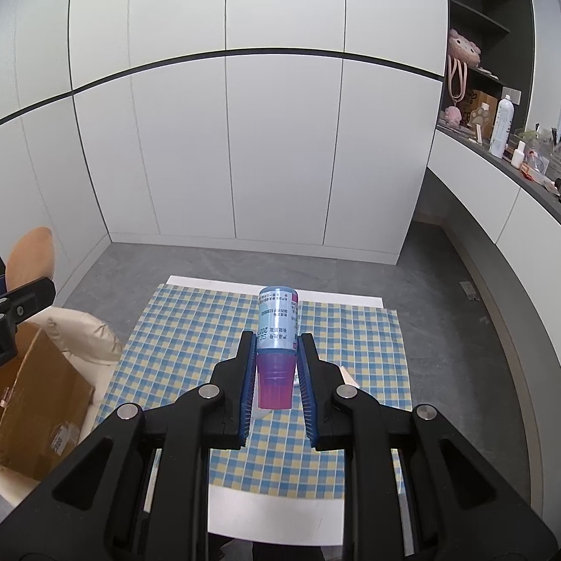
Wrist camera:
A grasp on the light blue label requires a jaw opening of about 0.7 inches.
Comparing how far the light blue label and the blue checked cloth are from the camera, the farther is the blue checked cloth.
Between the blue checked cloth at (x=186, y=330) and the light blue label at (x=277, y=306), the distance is 18.9 inches.
